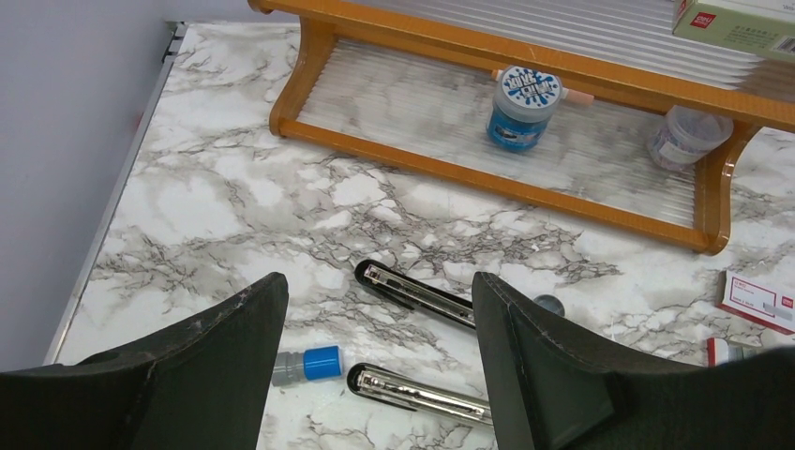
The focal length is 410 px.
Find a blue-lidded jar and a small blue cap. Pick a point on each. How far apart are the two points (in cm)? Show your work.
Blue-lidded jar: at (528, 91), depth ~ 40.9 cm
Small blue cap: at (322, 358), depth ~ 35.8 cm
Gap across the image ~ 32.2 cm
Depth gap = 40.9 - 35.8 = 5.1 cm
Total distance = sqrt(gap across the image**2 + depth gap**2) = sqrt(32.2**2 + 5.1**2) = 32.6 cm
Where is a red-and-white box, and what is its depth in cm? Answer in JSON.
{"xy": [755, 300], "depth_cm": 39.6}
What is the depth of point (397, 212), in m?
0.444
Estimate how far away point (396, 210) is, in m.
0.446
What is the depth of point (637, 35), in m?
0.346
